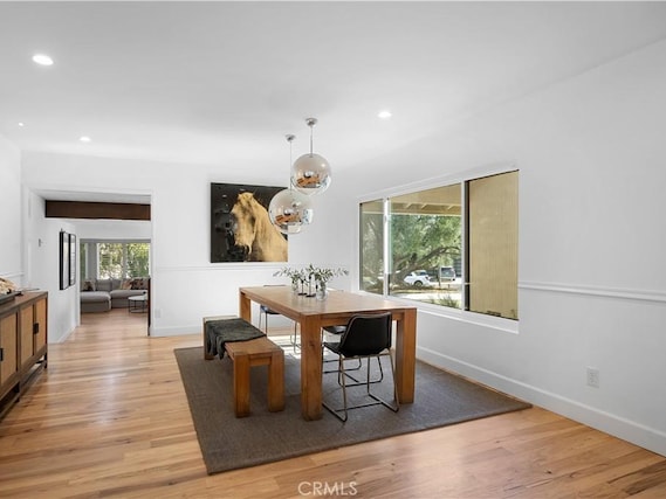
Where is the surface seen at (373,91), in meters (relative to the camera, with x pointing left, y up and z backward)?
(-0.31, 1.19, -3.24)

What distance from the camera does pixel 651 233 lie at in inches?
102

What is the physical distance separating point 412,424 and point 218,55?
8.90ft

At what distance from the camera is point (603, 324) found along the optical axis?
2.87 meters

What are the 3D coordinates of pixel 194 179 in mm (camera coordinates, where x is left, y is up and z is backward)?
(1948, 990, -6007)

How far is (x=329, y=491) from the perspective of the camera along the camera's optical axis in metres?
2.14

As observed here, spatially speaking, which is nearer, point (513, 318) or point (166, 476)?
point (166, 476)

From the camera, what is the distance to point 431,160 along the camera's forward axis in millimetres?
4470

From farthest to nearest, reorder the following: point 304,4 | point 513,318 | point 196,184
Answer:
1. point 196,184
2. point 513,318
3. point 304,4

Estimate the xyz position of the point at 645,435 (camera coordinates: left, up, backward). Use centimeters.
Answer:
(-190, -113, -263)

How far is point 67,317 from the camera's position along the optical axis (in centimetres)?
643

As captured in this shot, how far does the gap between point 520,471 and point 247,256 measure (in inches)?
185

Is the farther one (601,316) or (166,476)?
(601,316)

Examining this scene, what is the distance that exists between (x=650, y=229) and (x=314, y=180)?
223 centimetres

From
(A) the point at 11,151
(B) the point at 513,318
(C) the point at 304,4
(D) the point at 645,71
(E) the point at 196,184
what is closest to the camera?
(C) the point at 304,4

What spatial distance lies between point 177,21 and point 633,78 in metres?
2.73

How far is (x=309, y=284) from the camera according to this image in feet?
13.9

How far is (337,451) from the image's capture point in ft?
8.38

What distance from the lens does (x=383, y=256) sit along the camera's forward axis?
5735mm

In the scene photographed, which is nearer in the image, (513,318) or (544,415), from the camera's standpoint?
(544,415)

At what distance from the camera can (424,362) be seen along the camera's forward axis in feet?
14.7

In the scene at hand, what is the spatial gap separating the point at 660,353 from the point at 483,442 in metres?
1.17

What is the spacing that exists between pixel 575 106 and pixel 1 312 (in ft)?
14.0
